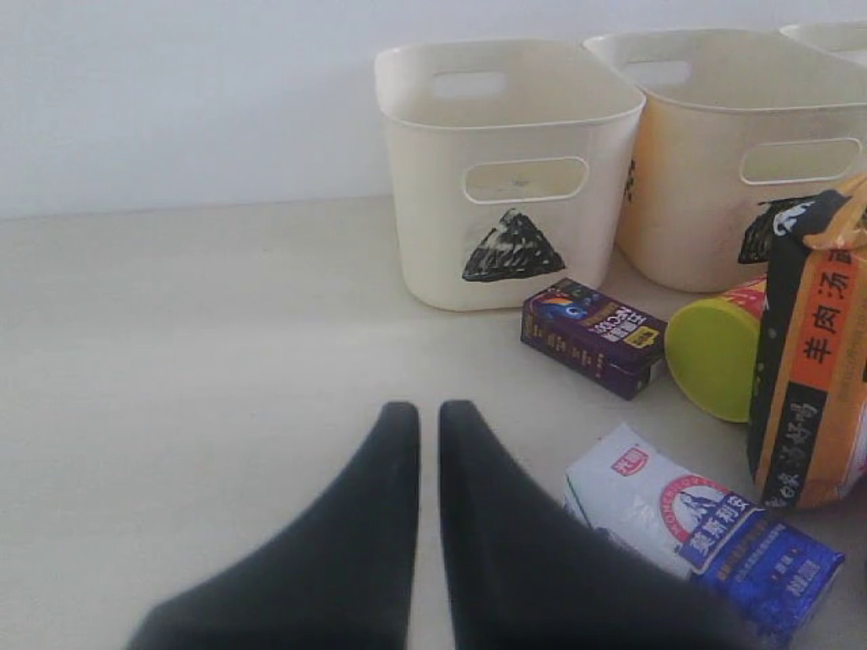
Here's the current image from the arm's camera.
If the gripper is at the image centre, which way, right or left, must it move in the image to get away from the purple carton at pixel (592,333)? Left
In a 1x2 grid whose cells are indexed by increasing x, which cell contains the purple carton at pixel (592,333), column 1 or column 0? Column 1
